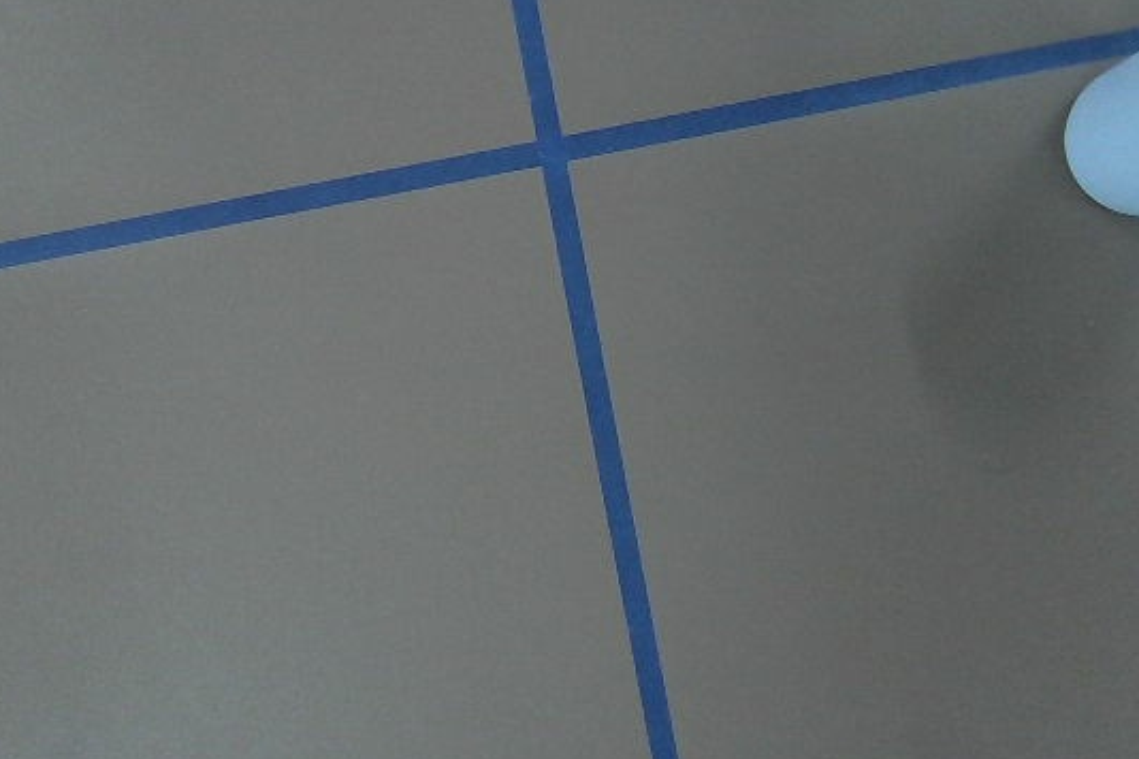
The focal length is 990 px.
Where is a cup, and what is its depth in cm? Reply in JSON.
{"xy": [1112, 143], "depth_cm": 34.4}
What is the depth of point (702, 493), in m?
0.390
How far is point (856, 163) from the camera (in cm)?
38.6
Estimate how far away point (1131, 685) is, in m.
0.384
